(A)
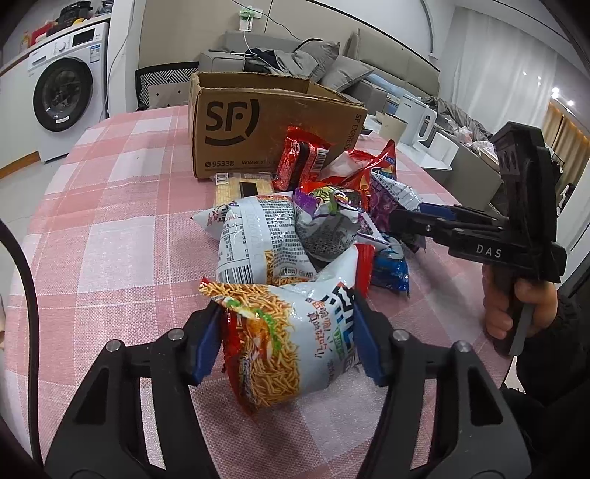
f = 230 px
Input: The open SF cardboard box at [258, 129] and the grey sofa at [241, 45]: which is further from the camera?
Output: the grey sofa
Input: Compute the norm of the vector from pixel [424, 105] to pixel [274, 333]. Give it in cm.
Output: 136.3 cm
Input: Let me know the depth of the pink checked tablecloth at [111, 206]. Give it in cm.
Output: 22.6 cm
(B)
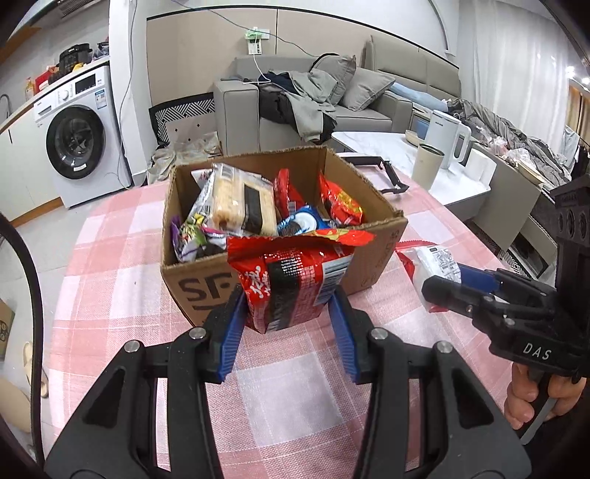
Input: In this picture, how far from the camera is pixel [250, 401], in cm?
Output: 18.9 cm
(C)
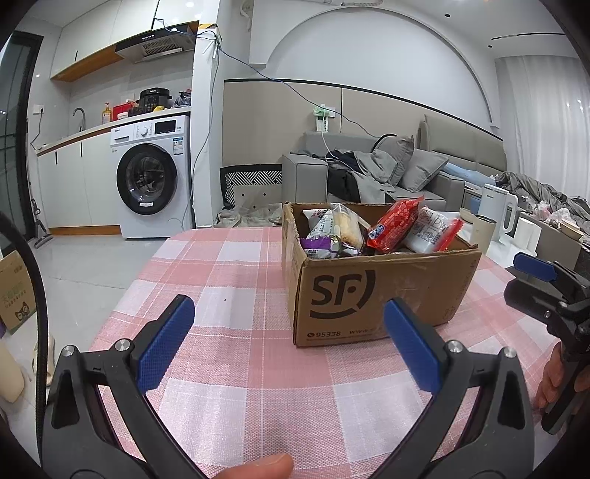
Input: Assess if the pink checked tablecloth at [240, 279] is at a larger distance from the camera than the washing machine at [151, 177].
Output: no
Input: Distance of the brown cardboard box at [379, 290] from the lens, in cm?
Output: 22.1 cm
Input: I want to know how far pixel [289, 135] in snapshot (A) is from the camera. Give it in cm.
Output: 27.0 cm
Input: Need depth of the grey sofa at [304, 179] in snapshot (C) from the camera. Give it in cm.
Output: 153.4 cm
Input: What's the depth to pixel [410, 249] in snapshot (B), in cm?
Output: 19.5 cm
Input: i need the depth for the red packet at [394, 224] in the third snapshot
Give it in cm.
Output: 27.5 cm
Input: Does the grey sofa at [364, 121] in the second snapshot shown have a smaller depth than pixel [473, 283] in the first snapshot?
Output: no
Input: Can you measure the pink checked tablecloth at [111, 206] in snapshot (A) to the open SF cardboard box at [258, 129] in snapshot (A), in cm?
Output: 21.9 cm
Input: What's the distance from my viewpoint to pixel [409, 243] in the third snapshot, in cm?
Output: 27.2 cm
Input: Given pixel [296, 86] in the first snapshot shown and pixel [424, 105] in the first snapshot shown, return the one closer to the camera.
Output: pixel [296, 86] in the first snapshot shown
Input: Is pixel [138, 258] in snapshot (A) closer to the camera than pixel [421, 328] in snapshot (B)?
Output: yes
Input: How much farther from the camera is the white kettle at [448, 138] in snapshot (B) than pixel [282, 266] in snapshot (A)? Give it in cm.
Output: 69.2 cm
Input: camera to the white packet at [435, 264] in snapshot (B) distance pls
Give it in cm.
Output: 17.7 cm
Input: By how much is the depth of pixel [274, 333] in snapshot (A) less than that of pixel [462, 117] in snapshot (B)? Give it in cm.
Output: 178.3 cm
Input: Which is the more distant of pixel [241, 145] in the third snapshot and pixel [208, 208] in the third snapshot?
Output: pixel [241, 145] in the third snapshot
